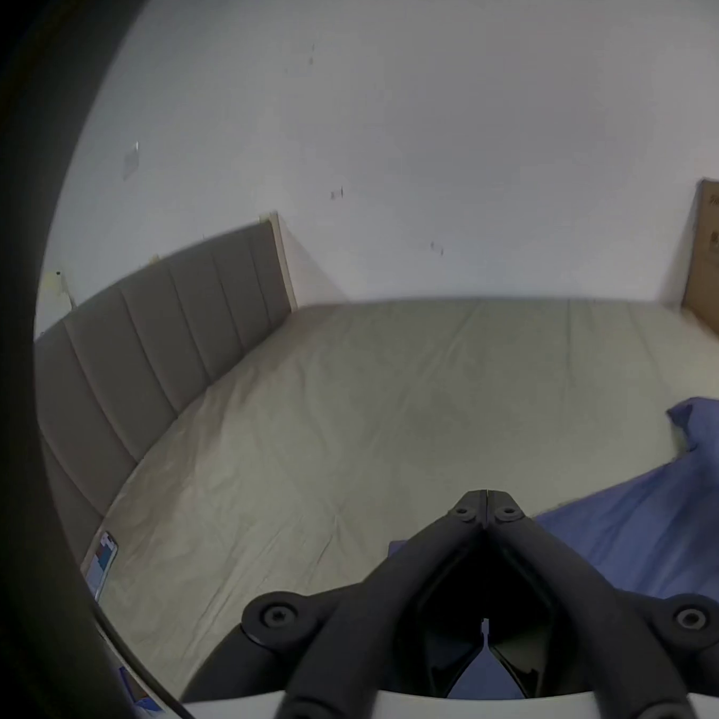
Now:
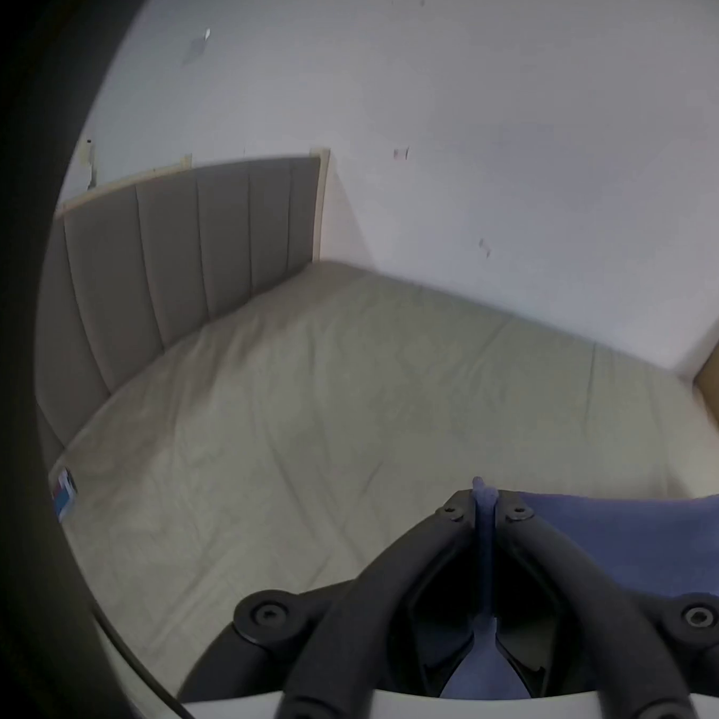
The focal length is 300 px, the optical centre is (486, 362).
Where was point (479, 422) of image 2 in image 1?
[459, 390]
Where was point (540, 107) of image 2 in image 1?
[439, 108]
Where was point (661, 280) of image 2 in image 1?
[609, 219]
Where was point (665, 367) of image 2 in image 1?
[648, 299]
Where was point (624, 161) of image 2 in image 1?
[531, 125]
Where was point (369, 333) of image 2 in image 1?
[350, 350]
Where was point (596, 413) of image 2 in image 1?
[577, 355]
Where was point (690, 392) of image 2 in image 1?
[679, 315]
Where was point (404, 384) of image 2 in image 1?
[386, 379]
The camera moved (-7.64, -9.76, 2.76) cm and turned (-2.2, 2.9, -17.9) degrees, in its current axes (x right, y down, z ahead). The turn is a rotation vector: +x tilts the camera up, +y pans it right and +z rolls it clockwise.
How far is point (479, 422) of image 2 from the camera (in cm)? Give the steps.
Same point in image 1: (459, 390)
Lens distortion: small
Without the rotation = (459, 390) rotated by (2.2, -2.9, 17.9) degrees = (438, 367)
Disparity in y = 367 − 422 = -55 px
Pixels from centre = 367 − 362 = 5 px
Depth = (focal length × move down − pixels from centre × move ahead) ÷ disparity = (300 × (-9.76) − 5 × 2.76) ÷ (-55) = (-2928 − 13.8) ÷ (-55) = -2941.8 ÷ (-55) = 53.5 cm
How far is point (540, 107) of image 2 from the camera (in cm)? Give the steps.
Same point in image 1: (439, 108)
Lens distortion: too large to triangulate
Depth ≈ 63.2 cm
